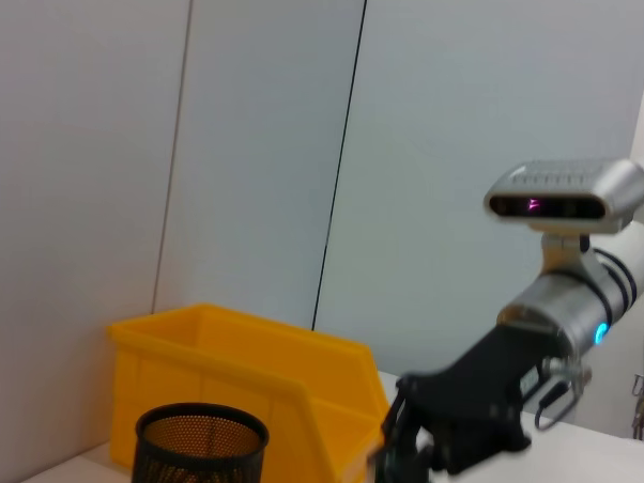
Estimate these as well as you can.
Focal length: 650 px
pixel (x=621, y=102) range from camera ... 89.4 cm
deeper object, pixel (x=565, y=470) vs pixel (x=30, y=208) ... pixel (x=565, y=470)
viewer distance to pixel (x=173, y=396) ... 52.3 cm
